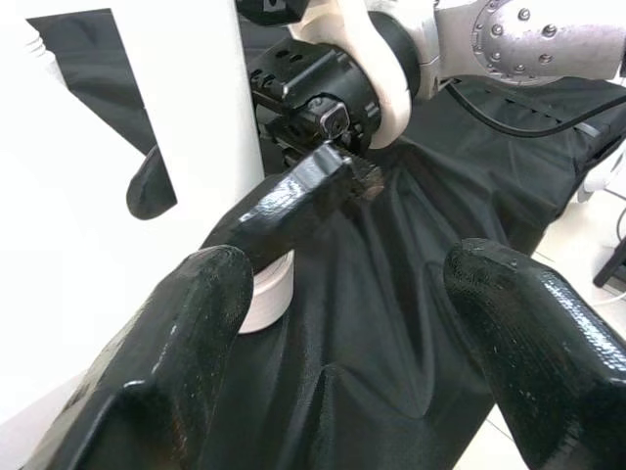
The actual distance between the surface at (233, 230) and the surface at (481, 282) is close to 6 cm.
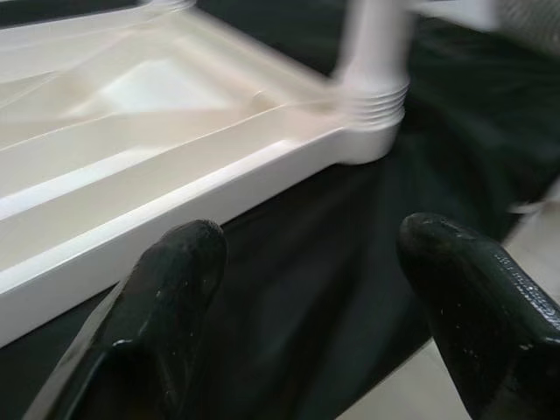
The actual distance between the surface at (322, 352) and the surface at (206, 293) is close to 13 cm.
